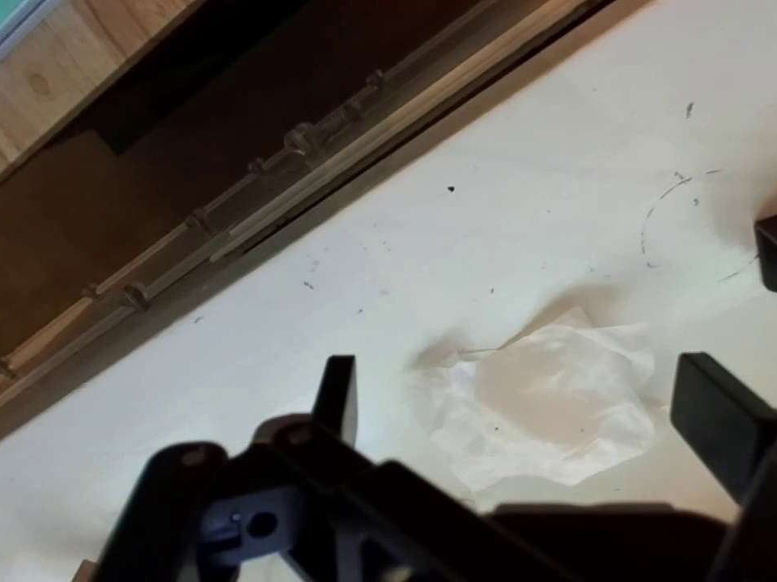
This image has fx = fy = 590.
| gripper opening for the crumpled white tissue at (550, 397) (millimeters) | 100 |
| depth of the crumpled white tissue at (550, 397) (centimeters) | 39 |
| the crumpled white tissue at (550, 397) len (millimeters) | 152 |
